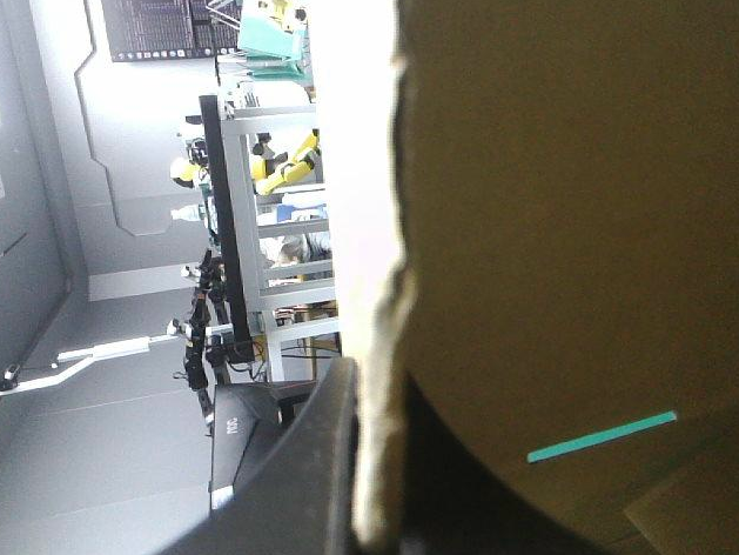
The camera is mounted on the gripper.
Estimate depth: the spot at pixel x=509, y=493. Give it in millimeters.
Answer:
Approximately 73 millimeters.
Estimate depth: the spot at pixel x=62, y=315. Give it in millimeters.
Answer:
Approximately 4976 millimeters.
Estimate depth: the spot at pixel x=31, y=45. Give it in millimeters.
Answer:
Approximately 4596 millimeters.
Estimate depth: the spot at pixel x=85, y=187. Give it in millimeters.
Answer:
Approximately 5049 millimeters.
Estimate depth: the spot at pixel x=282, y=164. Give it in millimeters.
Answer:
Approximately 3396 millimeters.
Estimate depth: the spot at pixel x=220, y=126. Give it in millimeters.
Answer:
Approximately 1663 millimeters.
